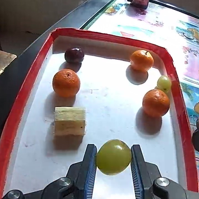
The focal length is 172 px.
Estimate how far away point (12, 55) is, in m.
0.66
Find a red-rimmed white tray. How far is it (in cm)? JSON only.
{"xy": [32, 139], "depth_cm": 18.0}
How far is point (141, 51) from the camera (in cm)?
25.7
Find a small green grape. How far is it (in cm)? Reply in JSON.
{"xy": [164, 82], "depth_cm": 24.8}
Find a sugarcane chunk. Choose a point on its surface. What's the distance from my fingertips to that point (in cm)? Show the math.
Where the fingertips would meet: pixel (113, 149), depth: about 13.1 cm
Sugarcane chunk: pixel (70, 125), depth: about 17.4 cm
Forward = object depth - fingertip depth = 17.4 - 13.1 = 4.3 cm
Right of the fingertips: about -4.5 cm
Down from the fingertips: about -1.4 cm
Distance = sqrt(forward^2 + right^2 + down^2) = sqrt(4.3^2 + (-4.5)^2 + (-1.4)^2) = 6.4 cm
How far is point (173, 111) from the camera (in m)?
0.23
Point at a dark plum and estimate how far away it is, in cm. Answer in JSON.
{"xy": [74, 55], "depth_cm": 24.3}
